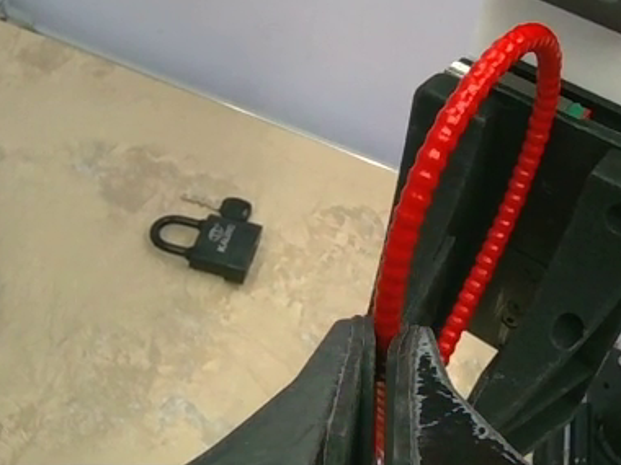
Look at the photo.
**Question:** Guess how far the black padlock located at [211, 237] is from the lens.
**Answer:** 61.5 centimetres from the camera.

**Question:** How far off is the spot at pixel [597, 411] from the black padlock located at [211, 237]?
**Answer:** roughly 36.4 centimetres

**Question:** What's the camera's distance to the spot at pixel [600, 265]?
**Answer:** Looks like 16.3 centimetres.

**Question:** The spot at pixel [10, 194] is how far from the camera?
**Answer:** 62.8 centimetres.

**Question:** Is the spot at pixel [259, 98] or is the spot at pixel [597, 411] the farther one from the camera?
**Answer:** The spot at pixel [259, 98] is the more distant one.

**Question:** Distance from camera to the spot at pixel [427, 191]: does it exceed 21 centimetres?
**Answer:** no

